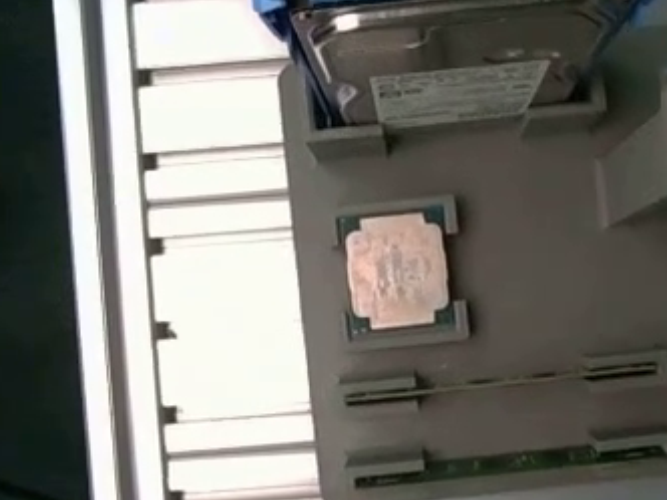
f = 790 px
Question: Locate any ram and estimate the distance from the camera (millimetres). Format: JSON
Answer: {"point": [507, 462], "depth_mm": 348}

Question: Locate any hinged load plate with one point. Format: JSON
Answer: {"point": null}

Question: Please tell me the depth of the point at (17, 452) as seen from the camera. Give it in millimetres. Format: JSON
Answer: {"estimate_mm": 1243}

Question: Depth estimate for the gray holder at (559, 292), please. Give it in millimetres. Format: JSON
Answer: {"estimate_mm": 352}

